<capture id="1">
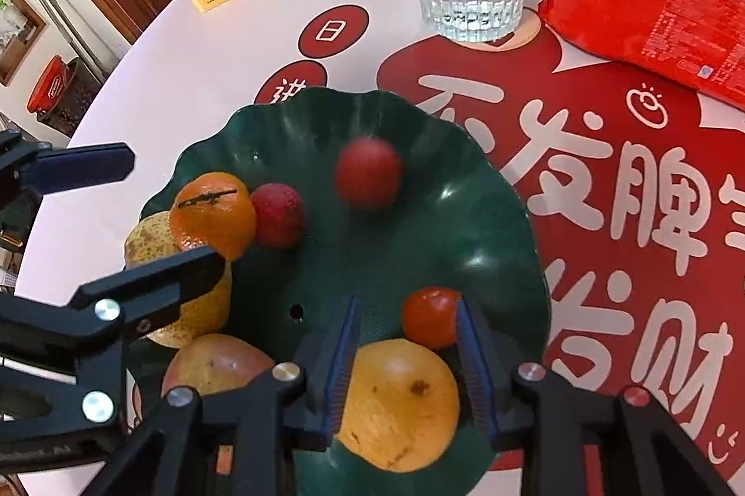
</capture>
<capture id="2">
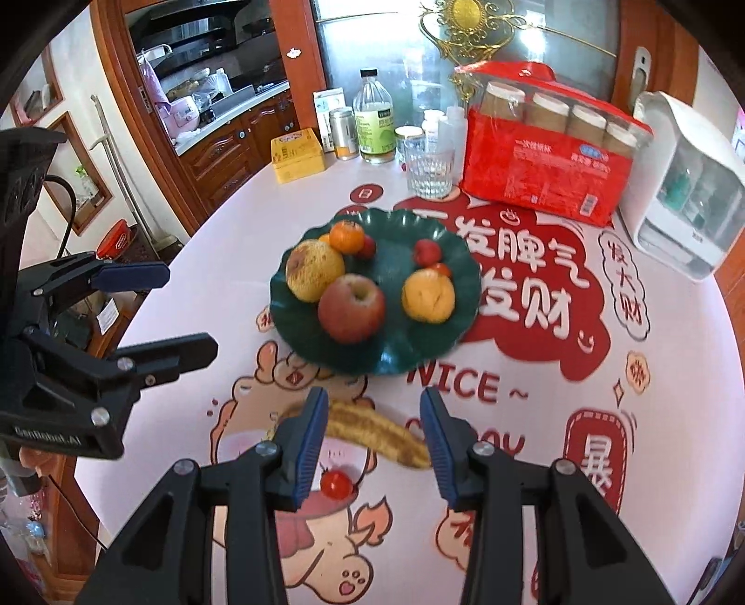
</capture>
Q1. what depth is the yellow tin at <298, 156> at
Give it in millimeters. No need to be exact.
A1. roughly 472 millimetres

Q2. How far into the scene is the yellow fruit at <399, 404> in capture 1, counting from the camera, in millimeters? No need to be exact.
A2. roughly 111 millimetres

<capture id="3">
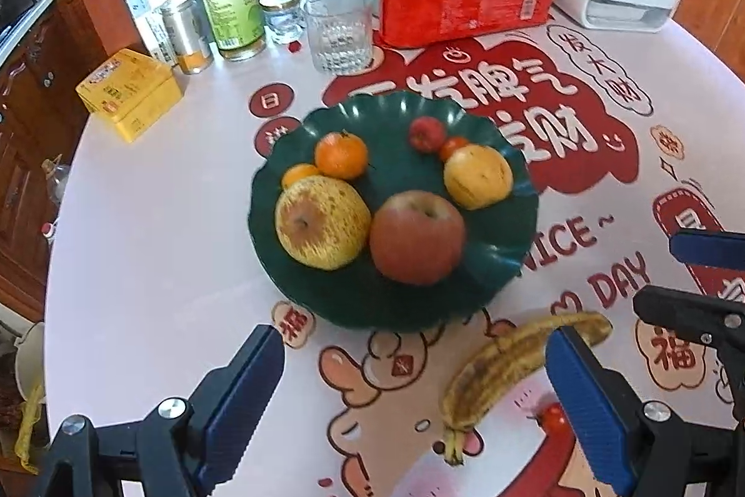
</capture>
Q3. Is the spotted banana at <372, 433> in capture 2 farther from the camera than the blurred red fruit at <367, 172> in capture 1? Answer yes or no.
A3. yes

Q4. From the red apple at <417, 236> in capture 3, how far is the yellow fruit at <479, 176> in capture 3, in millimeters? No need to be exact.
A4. roughly 77 millimetres

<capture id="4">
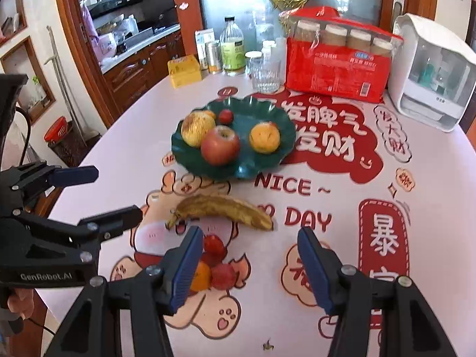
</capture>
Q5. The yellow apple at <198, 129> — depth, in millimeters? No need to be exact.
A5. roughly 349 millimetres

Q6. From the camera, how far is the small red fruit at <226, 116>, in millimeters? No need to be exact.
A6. roughly 403 millimetres

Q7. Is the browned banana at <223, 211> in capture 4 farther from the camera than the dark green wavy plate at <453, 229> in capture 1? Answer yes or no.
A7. yes

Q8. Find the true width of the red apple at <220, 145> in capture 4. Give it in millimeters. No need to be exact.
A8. roughly 64 millimetres

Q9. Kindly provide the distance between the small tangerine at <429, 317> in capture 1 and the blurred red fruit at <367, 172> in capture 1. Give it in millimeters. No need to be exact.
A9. roughly 70 millimetres

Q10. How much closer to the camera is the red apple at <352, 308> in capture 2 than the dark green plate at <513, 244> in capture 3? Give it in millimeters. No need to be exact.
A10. 40 millimetres

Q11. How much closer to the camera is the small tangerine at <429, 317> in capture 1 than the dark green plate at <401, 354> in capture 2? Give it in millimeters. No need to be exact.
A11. 127 millimetres

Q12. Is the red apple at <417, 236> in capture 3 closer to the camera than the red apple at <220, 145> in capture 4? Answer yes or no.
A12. yes

